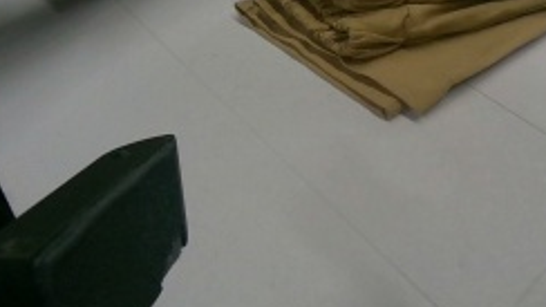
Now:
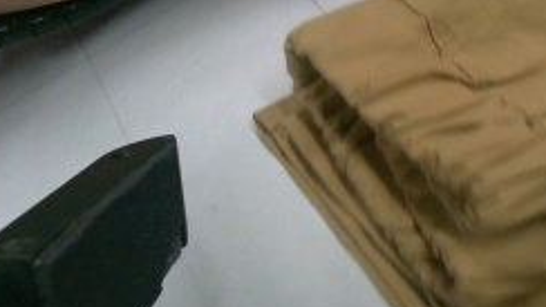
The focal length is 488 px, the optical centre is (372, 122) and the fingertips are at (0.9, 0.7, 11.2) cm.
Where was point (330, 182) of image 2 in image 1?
[282, 24]
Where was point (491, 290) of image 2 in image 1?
[367, 34]
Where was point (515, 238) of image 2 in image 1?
[377, 12]
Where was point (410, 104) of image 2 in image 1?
out of view
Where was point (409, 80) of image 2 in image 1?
out of view
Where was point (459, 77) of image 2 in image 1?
out of view
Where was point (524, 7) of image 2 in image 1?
out of view
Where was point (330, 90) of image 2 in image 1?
out of view
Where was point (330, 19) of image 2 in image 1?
out of view
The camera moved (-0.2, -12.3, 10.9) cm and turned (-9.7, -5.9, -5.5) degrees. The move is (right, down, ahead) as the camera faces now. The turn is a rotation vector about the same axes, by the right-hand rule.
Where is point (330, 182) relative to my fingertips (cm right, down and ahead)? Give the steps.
Match in image 1: (282, 24)
Lens distortion: small
Corrected for the turn = (282, 24) rotated by (9.7, 5.9, 5.5) degrees = (344, -70)
Shift in y = -70 - 182 = -252 px
Pixels from centre = -70 - 122 = -192 px
Depth = (focal length * move down - pixels from centre * move ahead) / shift = (488 * (-12.3) - (-192) * 10.9) / (-252) = (-6002.4 - (-2092.8)) / (-252) = -3909.6 / (-252) = 15.5 cm
Right of the camera = (x - centre x) * depth / focal length = (330 - 372) * 15.5 / 488 = -1.3 cm
Down from the camera = (y - centre y) * depth / focal length = (182 - 122) * 15.5 / 488 = 1.9 cm
From the fingertips = (right, down, depth) - fingertips = (-1.3, 1.9, 15.5) - (0.9, 0.7, 11.2) = (-2.2, 1.2, 4.3) cm
Would the fingertips close on that exact spot? no
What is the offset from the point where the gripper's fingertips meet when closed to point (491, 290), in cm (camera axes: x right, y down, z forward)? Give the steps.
Match in image 1: (367, 34)
Lens distortion: small
Corrected for the turn = (367, 34) rotated by (9.7, 5.9, 5.5) degrees = (431, -53)
Shift in y = -53 - 290 = -343 px
Pixels from centre = -53 - 122 = -175 px
Depth = (focal length * move down - pixels from centre * move ahead) / shift = (488 * (-12.3) - (-175) * 10.9) / (-343) = (-6002.4 - (-1907.5)) / (-343) = -4094.9 / (-343) = 11.9 cm
Right of the camera = (x - centre x) * depth / focal length = (491 - 372) * 11.9 / 488 = 2.9 cm
Down from the camera = (y - centre y) * depth / focal length = (290 - 122) * 11.9 / 488 = 4.1 cm
From the fingertips = (right, down, depth) - fingertips = (2.9, 4.1, 11.9) - (0.9, 0.7, 11.2) = (2.0, 3.4, 0.7) cm
Would the fingertips close on that exact spot? no
